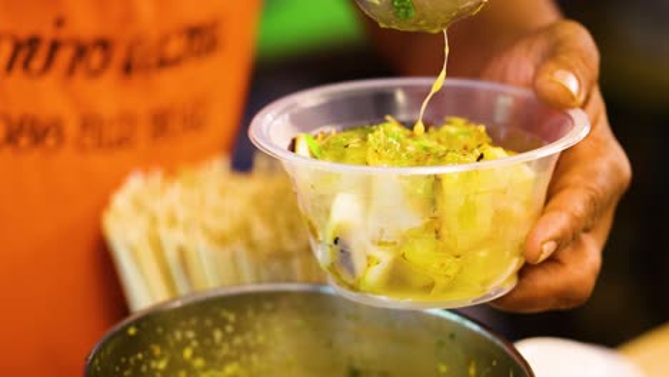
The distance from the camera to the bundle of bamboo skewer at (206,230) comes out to 0.61 m.
